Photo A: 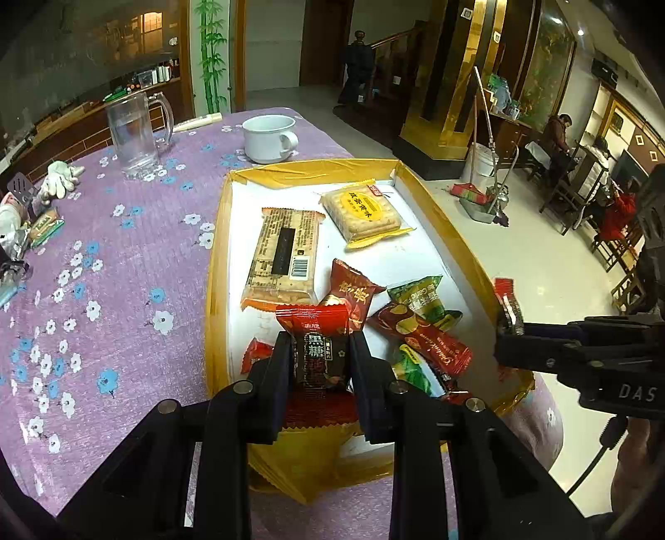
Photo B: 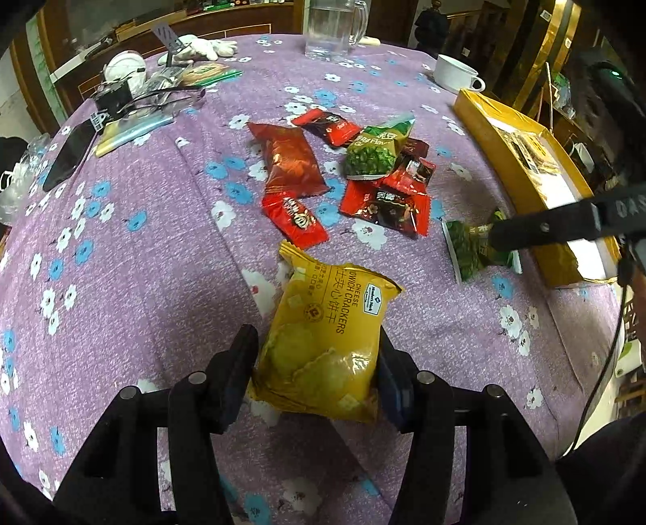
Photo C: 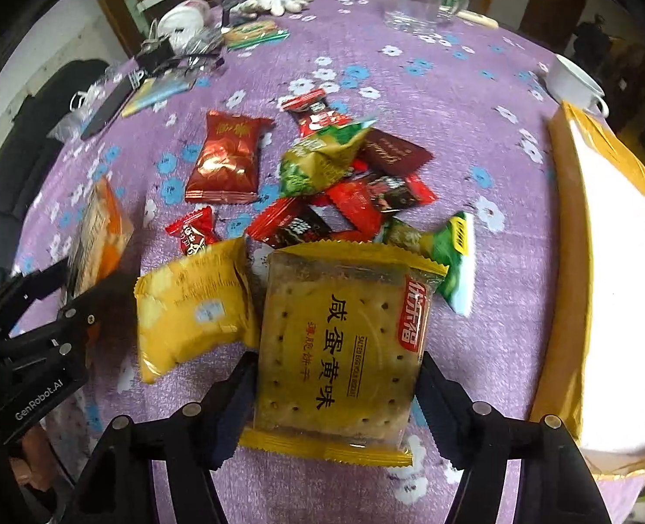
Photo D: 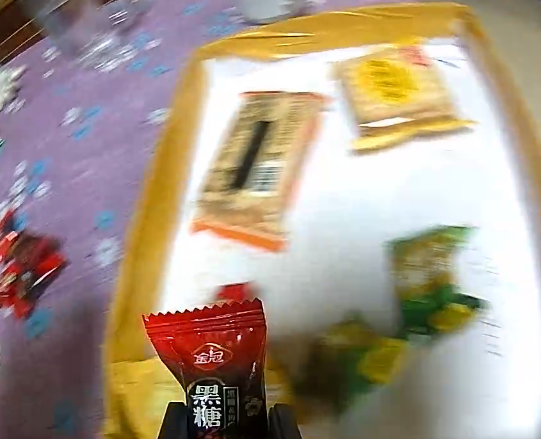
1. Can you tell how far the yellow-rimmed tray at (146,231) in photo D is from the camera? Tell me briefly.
Looks like 23.4 cm.
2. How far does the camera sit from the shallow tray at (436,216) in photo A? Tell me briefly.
Somewhere near 26.5 cm.
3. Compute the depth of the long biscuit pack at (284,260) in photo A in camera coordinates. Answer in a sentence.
I'd estimate 22.6 cm.
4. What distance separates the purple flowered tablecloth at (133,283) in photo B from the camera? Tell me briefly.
Somewhere near 13.6 cm.
